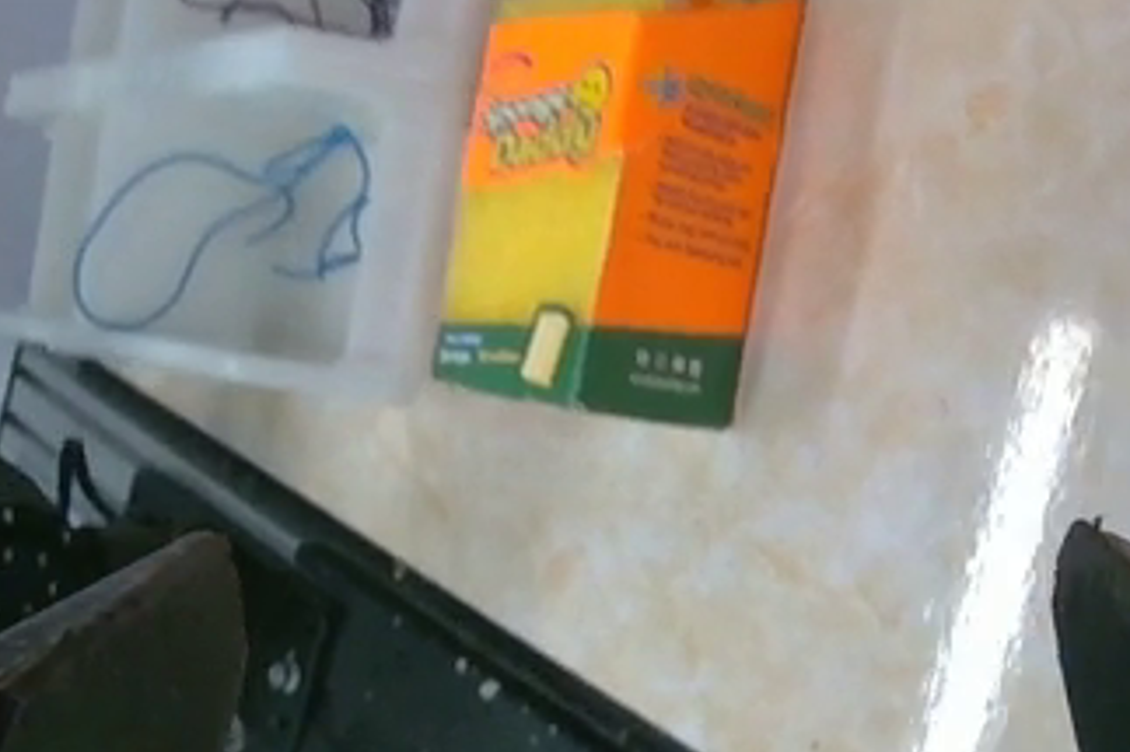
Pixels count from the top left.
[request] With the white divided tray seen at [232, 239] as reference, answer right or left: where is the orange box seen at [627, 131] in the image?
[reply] right
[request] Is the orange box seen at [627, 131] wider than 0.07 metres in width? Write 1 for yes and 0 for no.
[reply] 1
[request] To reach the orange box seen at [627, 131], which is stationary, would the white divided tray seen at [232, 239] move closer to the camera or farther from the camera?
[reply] closer
